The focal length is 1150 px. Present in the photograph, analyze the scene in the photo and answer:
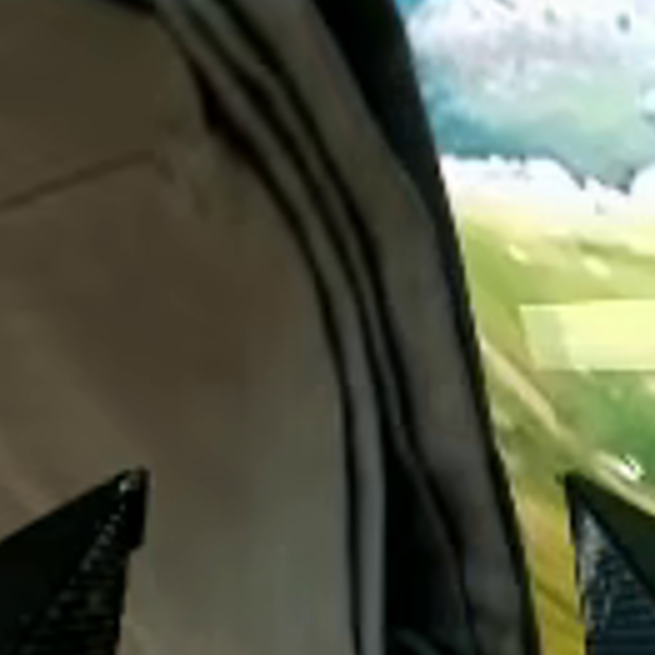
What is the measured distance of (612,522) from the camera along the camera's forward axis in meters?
0.143

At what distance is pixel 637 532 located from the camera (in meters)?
0.140

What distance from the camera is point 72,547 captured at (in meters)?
0.137

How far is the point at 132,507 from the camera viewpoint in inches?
6.24

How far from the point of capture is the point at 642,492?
0.640 feet

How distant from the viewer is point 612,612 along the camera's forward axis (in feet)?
0.468
